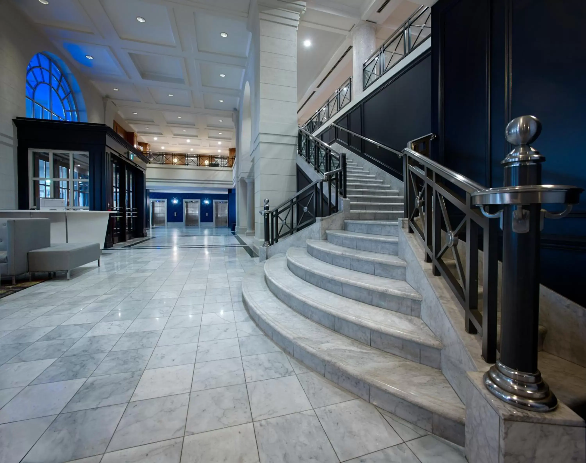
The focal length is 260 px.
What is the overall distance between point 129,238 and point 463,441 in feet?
39.0

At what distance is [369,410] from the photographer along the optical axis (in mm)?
1423

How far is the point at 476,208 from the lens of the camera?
1.42 metres

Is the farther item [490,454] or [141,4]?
[141,4]

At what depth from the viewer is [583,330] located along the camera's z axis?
5.11ft

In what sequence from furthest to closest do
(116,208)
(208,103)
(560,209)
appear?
(208,103) → (116,208) → (560,209)

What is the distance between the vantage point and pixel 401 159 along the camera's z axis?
5.55m

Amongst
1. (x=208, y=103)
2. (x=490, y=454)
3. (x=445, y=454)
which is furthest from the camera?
(x=208, y=103)

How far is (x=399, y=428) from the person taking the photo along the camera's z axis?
1.30 metres

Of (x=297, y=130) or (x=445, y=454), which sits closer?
(x=445, y=454)

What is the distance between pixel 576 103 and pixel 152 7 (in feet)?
29.7

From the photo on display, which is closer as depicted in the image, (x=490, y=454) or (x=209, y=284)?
(x=490, y=454)

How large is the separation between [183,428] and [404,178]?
2.62 m

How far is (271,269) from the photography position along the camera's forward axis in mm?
3559

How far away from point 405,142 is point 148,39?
27.3 ft

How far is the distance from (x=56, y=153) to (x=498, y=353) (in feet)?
33.7

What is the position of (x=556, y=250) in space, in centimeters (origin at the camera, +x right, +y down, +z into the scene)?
(187, 14, 183)

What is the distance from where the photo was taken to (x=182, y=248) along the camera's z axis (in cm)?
823

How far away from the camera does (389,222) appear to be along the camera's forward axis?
3.18 m

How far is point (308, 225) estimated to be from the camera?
4855mm

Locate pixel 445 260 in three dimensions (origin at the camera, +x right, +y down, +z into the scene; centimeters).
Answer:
(125, 24, 211)

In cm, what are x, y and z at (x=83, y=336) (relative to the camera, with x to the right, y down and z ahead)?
(-189, 94, 233)

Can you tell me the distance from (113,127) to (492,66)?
15.8 m
